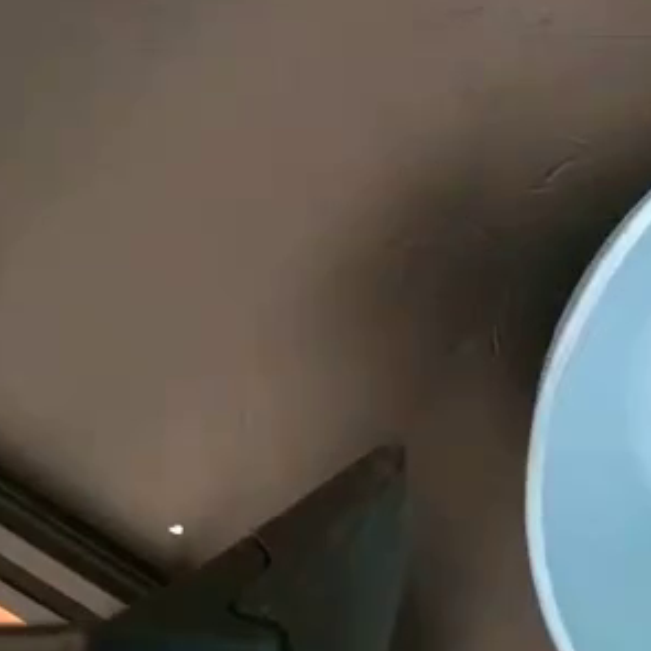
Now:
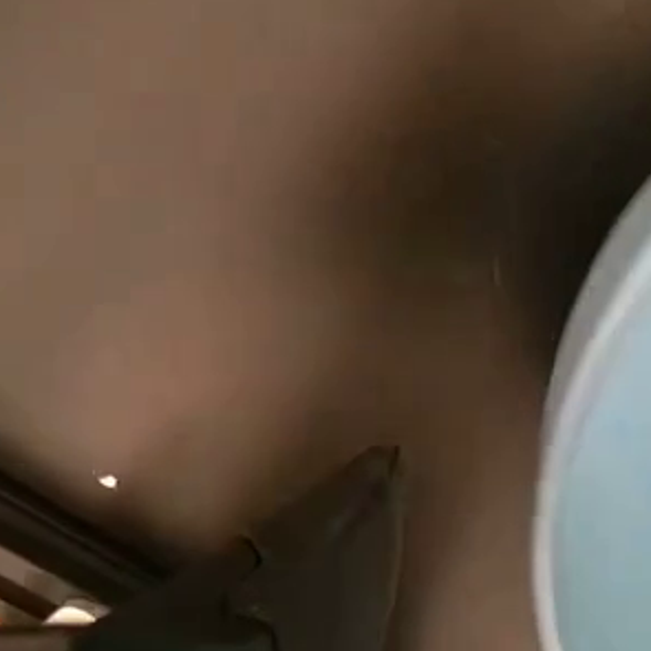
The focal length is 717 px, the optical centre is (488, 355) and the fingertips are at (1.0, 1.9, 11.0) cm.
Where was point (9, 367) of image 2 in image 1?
[102, 436]
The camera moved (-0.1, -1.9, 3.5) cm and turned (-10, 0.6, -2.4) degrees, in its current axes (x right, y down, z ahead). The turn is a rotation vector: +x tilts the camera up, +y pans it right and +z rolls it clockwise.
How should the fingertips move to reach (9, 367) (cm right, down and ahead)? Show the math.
Match in image 1: (102, 436)
Lens distortion: small
With the camera's turn undone = (102, 436) rotated by (10, -0.6, 2.4) degrees = (93, 294)
Shift in x = 93 - 9 = 84 px
Pixels from centre = 93 - 488 = -395 px
Depth = (focal length * move right - pixels from centre * move ahead) / shift = (717 * (-0.1) - (-395) * 3.5) / 84 = (-71.7 - (-1382.5)) / 84 = 1310.8 / 84 = 15.6 cm
Right of the camera: about -10.6 cm
Down from the camera: about 0.3 cm
From the fingertips = (right, down, depth) - fingertips = (-10.6, 0.3, 15.6) - (1.0, 1.9, 11.0) = (-11.6, -1.6, 4.6) cm
Between the fingers? no
